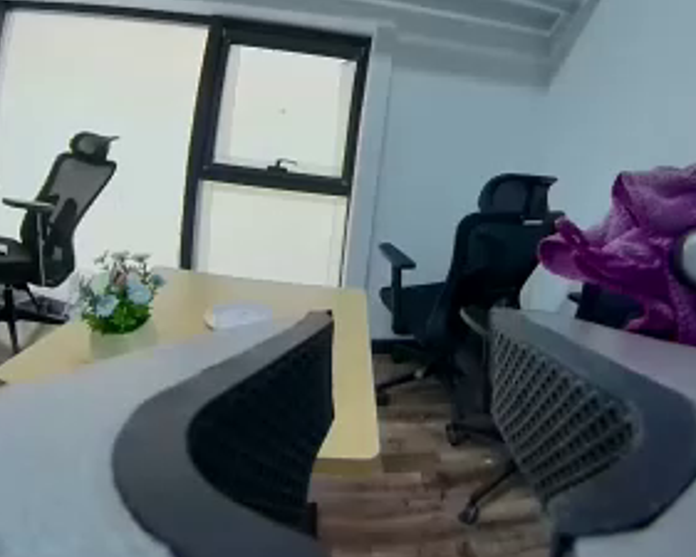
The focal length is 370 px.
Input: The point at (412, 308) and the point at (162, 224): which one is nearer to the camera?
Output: the point at (412, 308)
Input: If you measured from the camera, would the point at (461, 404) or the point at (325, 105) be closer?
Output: the point at (461, 404)
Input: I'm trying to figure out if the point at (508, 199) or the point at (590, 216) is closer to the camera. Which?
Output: the point at (508, 199)
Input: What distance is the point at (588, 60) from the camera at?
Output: 1.34 m
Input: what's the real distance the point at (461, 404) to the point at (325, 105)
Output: 1.72 m
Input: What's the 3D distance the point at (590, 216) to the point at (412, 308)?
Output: 0.91 m
